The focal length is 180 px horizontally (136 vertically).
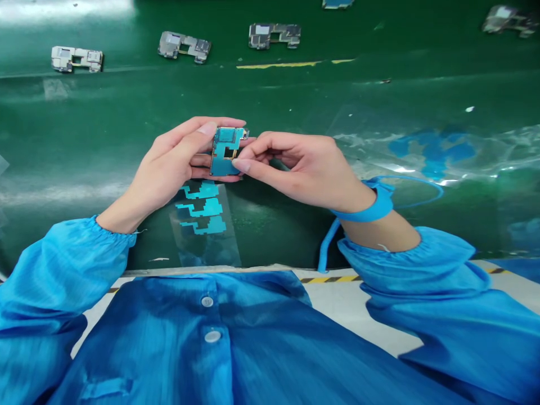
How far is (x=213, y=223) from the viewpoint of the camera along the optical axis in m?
0.256

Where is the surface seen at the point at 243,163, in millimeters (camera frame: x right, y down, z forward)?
(-26, -57, 199)

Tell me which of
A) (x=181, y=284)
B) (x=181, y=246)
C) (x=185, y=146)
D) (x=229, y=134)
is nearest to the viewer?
(x=185, y=146)

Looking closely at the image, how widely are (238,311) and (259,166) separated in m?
0.302

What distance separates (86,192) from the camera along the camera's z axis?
168mm

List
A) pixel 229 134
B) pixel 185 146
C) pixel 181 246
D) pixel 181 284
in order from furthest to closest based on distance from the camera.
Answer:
pixel 181 284, pixel 181 246, pixel 229 134, pixel 185 146

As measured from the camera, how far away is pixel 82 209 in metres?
0.167

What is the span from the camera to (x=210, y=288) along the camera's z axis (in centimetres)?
31.3

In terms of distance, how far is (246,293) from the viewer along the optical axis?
0.318 m

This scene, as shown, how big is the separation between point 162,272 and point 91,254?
129 mm

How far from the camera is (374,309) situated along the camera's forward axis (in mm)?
365

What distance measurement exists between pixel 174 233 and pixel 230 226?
0.284 ft

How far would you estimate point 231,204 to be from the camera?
0.265 metres

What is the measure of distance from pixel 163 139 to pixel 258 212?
0.188 m

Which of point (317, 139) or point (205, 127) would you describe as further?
point (317, 139)

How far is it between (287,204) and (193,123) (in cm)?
19.9

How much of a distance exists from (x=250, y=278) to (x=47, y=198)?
408 millimetres

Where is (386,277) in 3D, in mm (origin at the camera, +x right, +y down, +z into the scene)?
(131, 125, 311)

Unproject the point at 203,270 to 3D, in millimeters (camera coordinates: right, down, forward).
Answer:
(-93, 141, 260)

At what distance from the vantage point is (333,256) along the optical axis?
0.339 m

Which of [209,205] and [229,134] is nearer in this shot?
[229,134]

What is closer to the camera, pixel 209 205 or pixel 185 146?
pixel 185 146

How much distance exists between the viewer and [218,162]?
195mm
